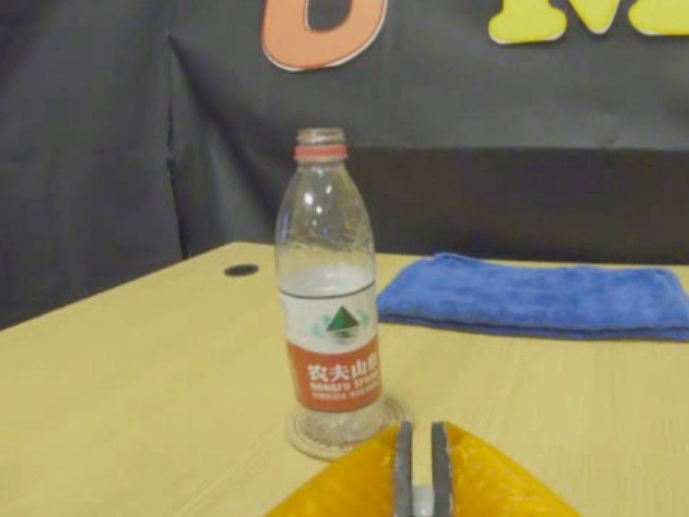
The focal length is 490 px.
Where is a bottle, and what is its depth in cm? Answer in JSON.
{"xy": [322, 232], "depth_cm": 27.0}
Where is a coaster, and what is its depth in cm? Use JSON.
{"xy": [302, 440], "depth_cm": 32.0}
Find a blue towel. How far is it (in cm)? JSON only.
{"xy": [455, 291], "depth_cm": 54.0}
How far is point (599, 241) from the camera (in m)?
0.694
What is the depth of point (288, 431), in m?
0.332
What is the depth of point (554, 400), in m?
0.361
